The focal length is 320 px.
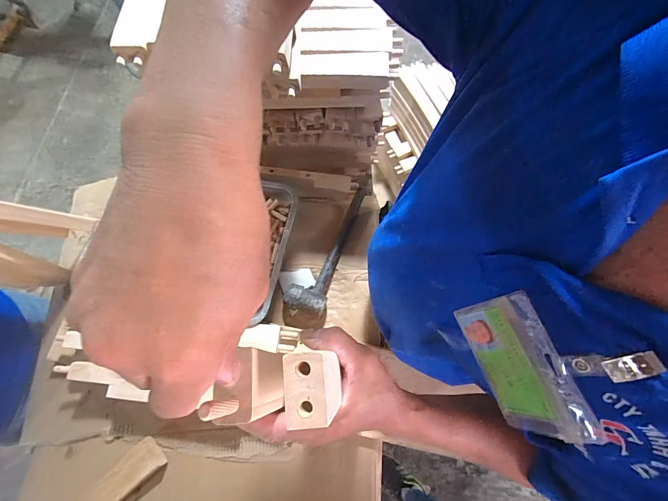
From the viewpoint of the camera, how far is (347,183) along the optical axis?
2.424ft

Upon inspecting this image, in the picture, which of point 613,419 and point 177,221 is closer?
point 177,221

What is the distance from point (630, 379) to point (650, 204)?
0.09 m

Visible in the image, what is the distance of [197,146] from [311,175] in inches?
23.15

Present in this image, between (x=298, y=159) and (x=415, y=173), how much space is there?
17.99 inches

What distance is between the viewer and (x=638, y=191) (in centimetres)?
15.0

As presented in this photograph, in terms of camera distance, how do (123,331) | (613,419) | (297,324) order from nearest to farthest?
(123,331) → (613,419) → (297,324)

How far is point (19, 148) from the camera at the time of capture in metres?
1.77

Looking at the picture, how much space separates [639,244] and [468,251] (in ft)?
0.36

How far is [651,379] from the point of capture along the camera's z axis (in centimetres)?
16.2

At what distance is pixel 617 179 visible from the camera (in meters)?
0.15

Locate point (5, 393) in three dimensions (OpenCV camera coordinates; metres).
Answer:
(-0.625, 0.273, 0.617)

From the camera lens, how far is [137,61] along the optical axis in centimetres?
42.7

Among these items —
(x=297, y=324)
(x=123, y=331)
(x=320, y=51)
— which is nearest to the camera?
(x=123, y=331)

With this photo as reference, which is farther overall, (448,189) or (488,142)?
(448,189)

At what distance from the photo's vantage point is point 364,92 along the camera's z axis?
0.53 metres

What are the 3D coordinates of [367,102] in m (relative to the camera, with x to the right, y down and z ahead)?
(0.056, -0.250, 0.547)

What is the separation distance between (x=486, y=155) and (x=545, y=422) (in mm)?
195

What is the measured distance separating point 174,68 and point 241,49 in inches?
1.20

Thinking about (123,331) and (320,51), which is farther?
(320,51)

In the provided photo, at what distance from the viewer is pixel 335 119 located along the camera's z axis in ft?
1.90

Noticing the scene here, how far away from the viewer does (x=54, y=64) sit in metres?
1.82

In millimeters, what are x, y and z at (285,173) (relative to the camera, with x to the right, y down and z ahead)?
(-104, -165, 694)
